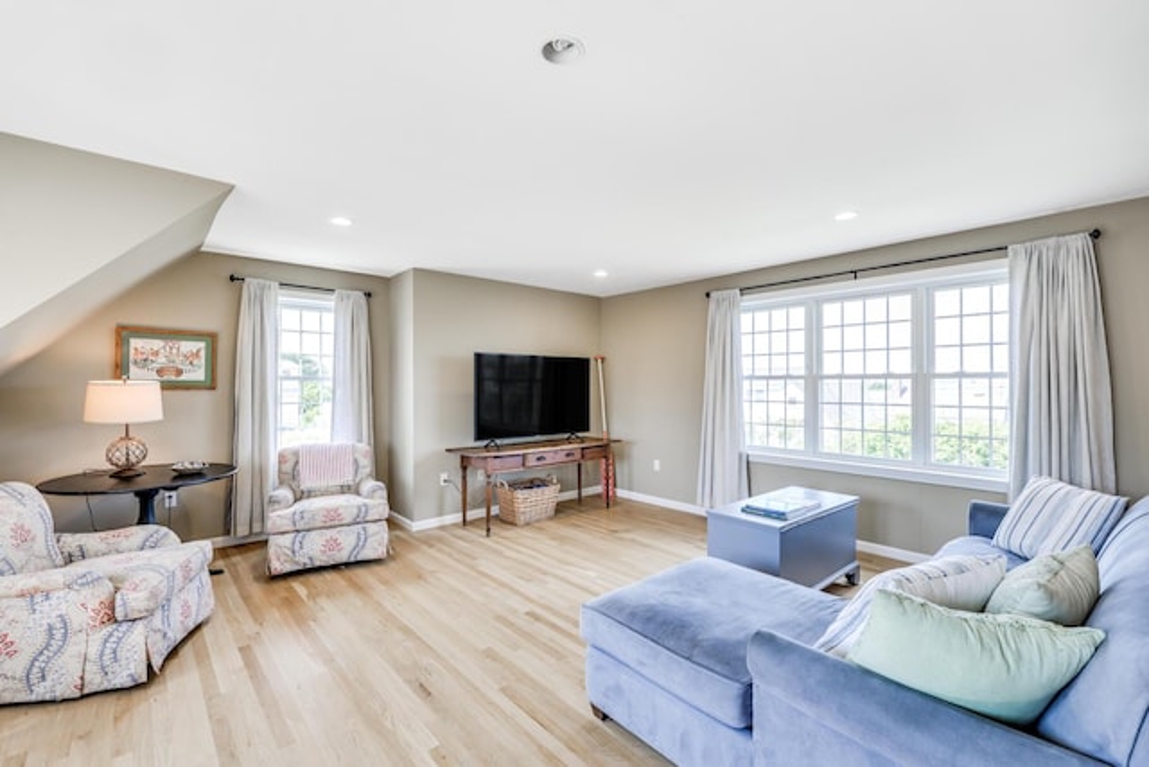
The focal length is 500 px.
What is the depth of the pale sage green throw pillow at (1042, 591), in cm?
131.4
